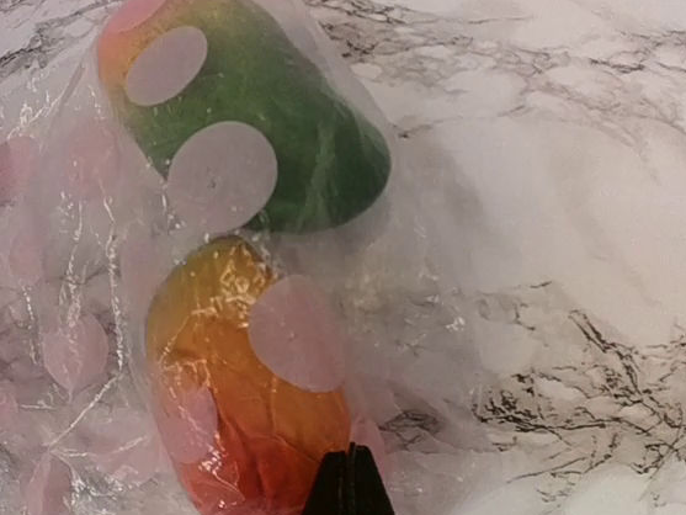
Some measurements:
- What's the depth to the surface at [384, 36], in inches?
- around 6.3 in
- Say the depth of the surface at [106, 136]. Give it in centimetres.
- around 16.5 cm
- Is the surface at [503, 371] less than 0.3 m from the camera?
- yes
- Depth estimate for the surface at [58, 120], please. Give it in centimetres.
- around 17.2 cm
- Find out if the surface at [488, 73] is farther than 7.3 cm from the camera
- yes
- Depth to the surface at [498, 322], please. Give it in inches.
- around 5.4 in
